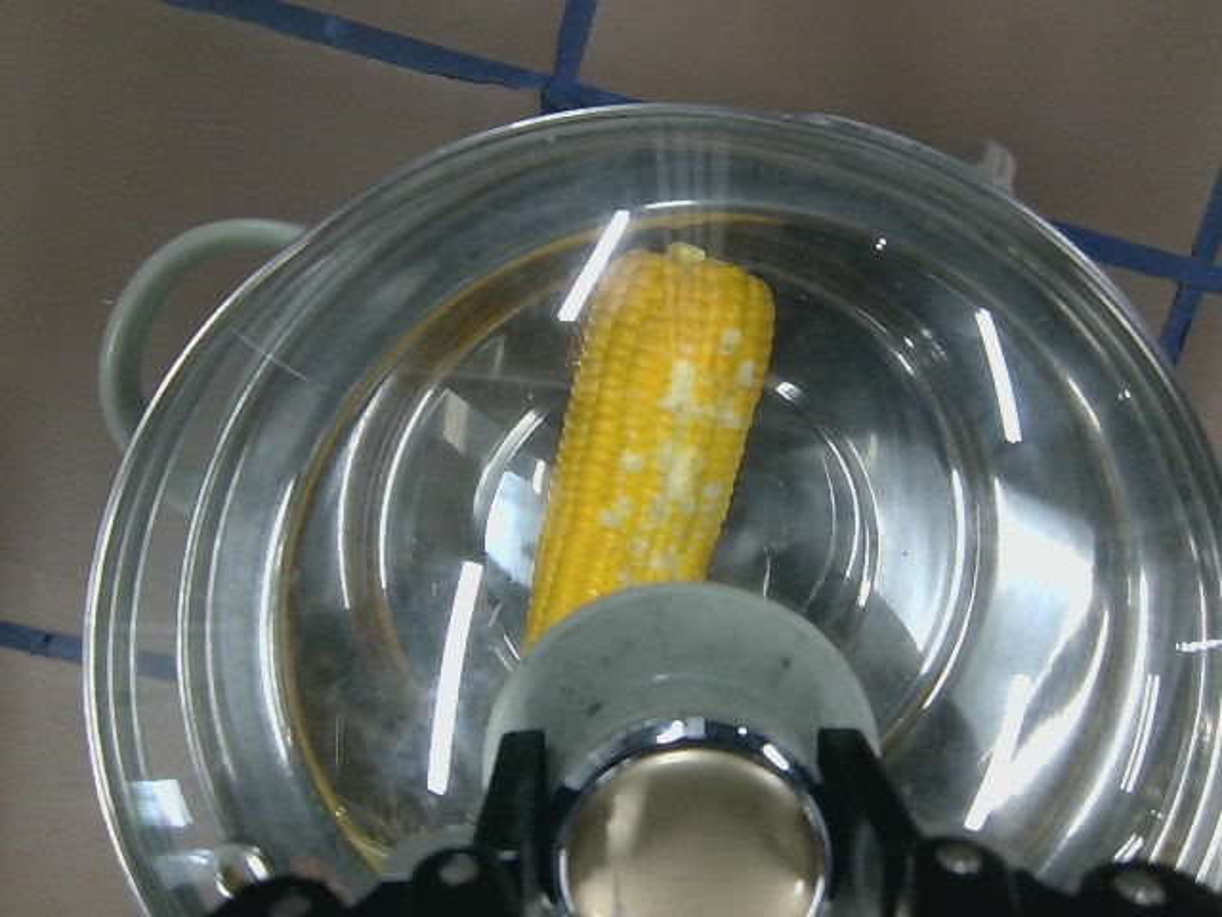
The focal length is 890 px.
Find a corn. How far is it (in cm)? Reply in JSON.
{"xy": [676, 344], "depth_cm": 23.3}
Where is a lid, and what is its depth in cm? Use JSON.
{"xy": [978, 491], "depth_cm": 27.0}
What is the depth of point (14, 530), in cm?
32.2
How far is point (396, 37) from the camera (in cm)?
29.8
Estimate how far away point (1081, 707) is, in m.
0.234
